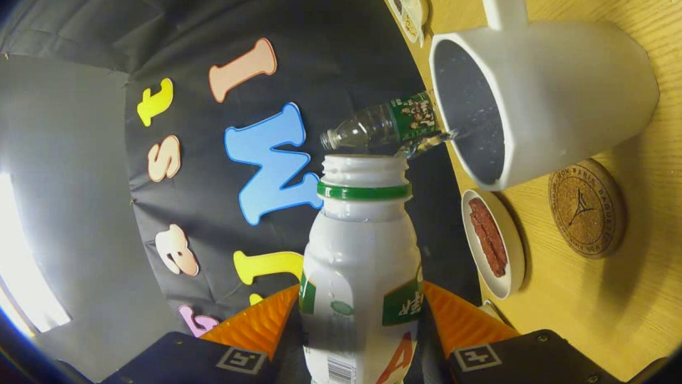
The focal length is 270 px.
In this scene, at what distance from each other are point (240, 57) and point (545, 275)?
1066 millimetres

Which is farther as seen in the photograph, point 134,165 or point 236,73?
point 134,165

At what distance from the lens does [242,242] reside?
0.862 m

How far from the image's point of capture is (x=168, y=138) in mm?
948

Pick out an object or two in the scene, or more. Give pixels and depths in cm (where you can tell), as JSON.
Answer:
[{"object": "cork coaster", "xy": [587, 208], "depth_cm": 12.0}, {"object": "small dish", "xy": [492, 245], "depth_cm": 30.5}, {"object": "wooden table", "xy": [657, 281]}, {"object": "white juice bottle", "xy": [361, 281], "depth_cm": 8.9}, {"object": "clear plastic bottle", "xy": [377, 127]}, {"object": "white cup", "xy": [540, 107], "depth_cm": 5.8}]

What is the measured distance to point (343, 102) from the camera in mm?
747

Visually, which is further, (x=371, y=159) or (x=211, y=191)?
(x=211, y=191)

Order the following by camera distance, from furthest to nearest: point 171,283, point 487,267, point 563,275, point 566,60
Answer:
point 171,283 → point 487,267 → point 563,275 → point 566,60

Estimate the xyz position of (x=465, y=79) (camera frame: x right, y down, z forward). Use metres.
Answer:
(0.055, -0.057, 0.103)

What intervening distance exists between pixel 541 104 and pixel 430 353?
0.104 m

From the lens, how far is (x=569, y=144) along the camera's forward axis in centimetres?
6.3

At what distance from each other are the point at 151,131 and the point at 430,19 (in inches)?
46.99

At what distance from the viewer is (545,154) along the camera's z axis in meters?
0.066

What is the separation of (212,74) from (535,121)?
109.0cm

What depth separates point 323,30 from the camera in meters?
0.741

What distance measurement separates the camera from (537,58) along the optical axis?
0.057 meters

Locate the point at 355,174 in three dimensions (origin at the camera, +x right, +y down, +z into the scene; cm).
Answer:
(0.5, -0.7, 9.0)

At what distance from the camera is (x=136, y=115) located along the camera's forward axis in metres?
1.005
